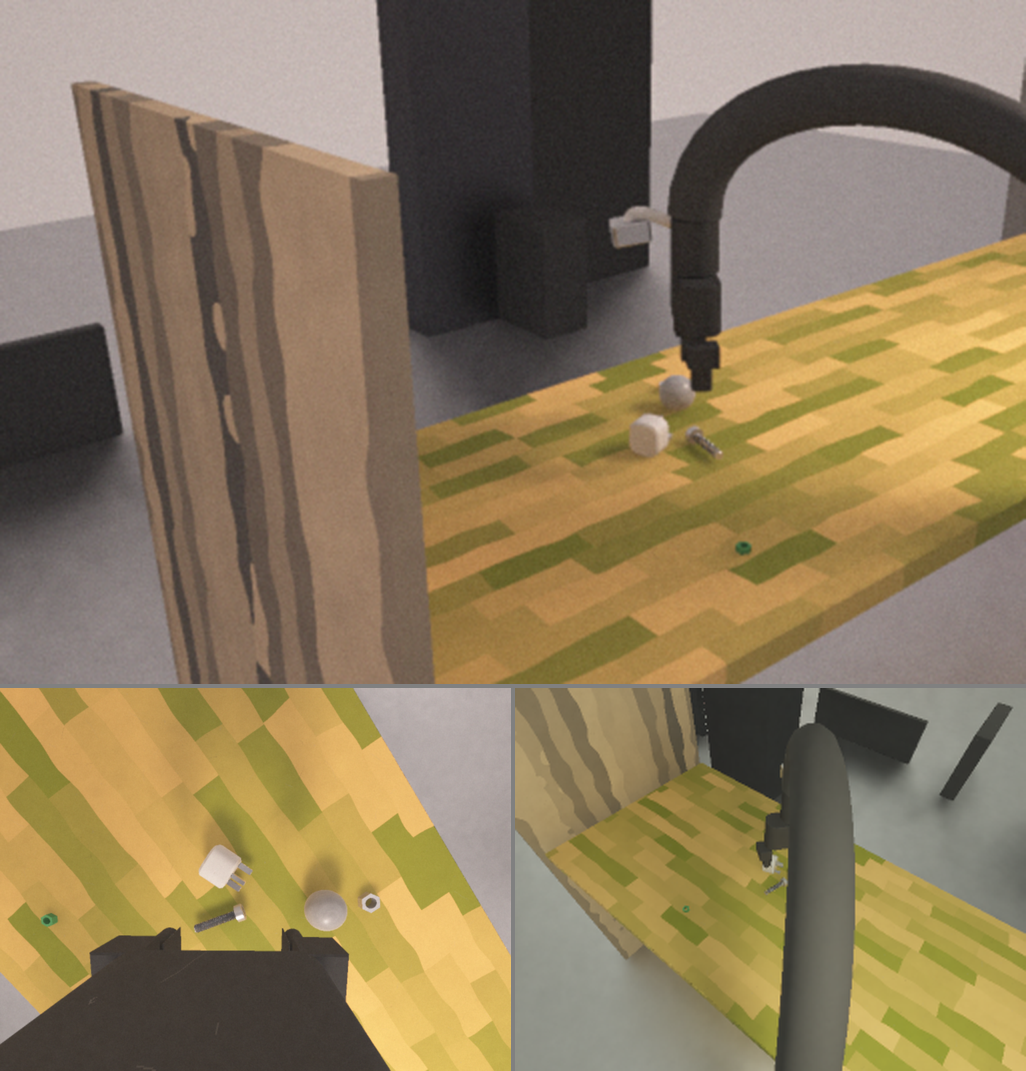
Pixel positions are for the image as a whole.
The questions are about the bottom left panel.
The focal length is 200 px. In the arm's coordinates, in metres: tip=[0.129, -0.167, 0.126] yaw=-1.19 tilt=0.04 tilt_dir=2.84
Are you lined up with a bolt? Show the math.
Bolt: pixel (223, 918)
Where the gripper would land: (239, 914)
Offset right in the picture ≈ -0.019 m
Offset up in the picture ≈ -0.006 m
Picture right, in the arm's axes = (cos(yaw), sin(yaw)) = (cos(-1.19), sin(-1.19)) = (0.372, -0.928)
Picture up, in the arm's axes = (-sin(yaw), cos(yaw)) = (0.928, 0.372)
Move = offset right * picture right + offset up * picture up = -0.019 * (0.372, -0.928) + (-0.006) * (0.928, 0.372) = (-0.013, 0.015) m
Target = tip + move = (0.129, -0.167) + (-0.013, 0.015) = (0.116, -0.152) m
Distance to move = sqrt((-0.013)^2 + 0.015^2) = 0.01985 m
Lined up (within 0.02 m)? 0.01985 < 0.02, so yes
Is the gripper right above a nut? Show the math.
Nut: pixel (373, 903)
Where the gripper would land: (239, 914)
Offset right in the picture ≈ 0.150 m
Offset up in the picture ≈ 0.012 m
Picture right, in the arm's axes = (cos(yaw), sin(yaw)) = (cos(-1.19), sin(-1.19)) = (0.372, -0.928)
Picture up, in the arm's axes = (-sin(yaw), cos(yaw)) = (0.928, 0.372)
Move = offset right * picture right + offset up * picture up = 0.150 * (0.372, -0.928) + 0.012 * (0.928, 0.372) = (0.067, -0.135) m
Target = tip + move = (0.129, -0.167) + (0.067, -0.135) = (0.196, -0.302) m
Distance to move = sqrt(0.067^2 + (-0.135)^2) = 0.151 m
Lined up (within 0.02 m)? 0.151 >= 0.02, so no
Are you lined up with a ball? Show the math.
Ball: pixel (326, 910)
Where the gripper would land: (239, 914)
Offset right in the picture ≈ 0.084 m
Offset up in the picture ≈ 0.014 m
Picture right, in the arm's axes = (cos(yaw), sin(yaw)) = (cos(-1.19), sin(-1.19)) = (0.372, -0.928)
Picture up, in the arm's axes = (-sin(yaw), cos(yaw)) = (0.928, 0.372)
Move = offset right * picture right + offset up * picture up = 0.084 * (0.372, -0.928) + 0.014 * (0.928, 0.372) = (0.044, -0.073) m
Target = tip + move = (0.129, -0.167) + (0.044, -0.073) = (0.173, -0.240) m
Distance to move = sqrt(0.044^2 + (-0.073)^2) = 0.085 m
Lined up (within 0.02 m)? 0.085 >= 0.02, so no
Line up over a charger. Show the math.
Charger: pixel (223, 867)
Where the gripper would land: (239, 914)
Offset right in the picture ≈ -0.014 m
Offset up in the picture ≈ 0.052 m
Picture right, in the arm's axes = (cos(yaw), sin(yaw)) = (cos(-1.19), sin(-1.19)) = (0.372, -0.928)
Picture up, in the arm's axes = (-sin(yaw), cos(yaw)) = (0.928, 0.372)
Move = offset right * picture right + offset up * picture up = -0.014 * (0.372, -0.928) + 0.052 * (0.928, 0.372) = (0.043, 0.032) m
Target = tip + move = (0.129, -0.167) + (0.043, 0.032) = (0.172, -0.135) m
Distance to move = sqrt(0.043^2 + 0.032^2) = 0.054 m
Lined up before moving (within 0.02 m)? 0.054 >= 0.02, so no
